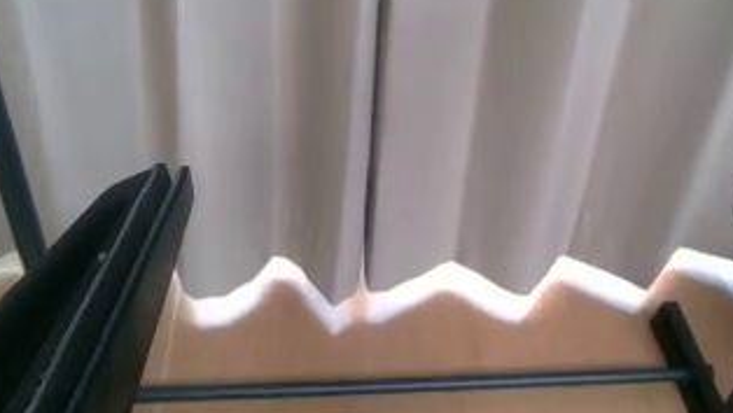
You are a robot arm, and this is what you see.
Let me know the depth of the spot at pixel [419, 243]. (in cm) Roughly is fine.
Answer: 107
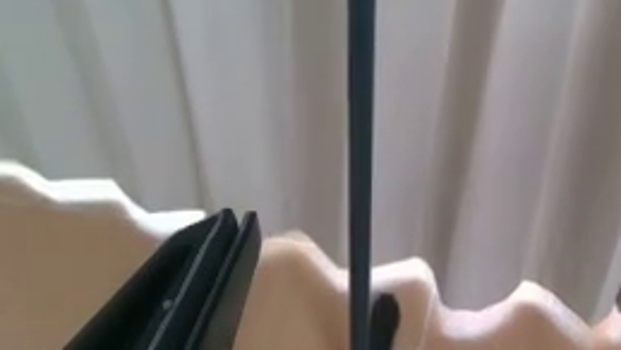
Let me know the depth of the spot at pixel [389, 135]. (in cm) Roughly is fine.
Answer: 106
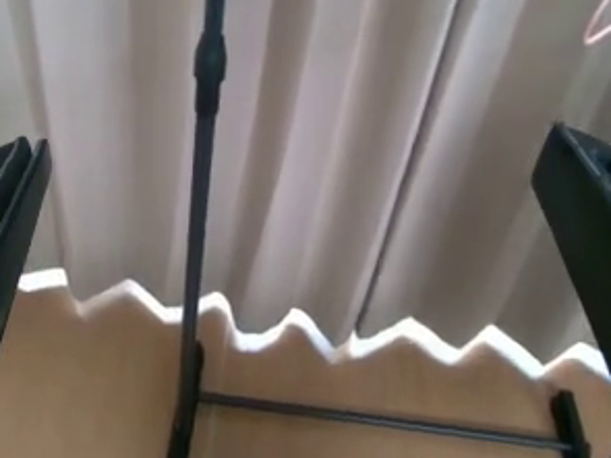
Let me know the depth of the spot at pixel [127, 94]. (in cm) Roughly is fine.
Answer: 109
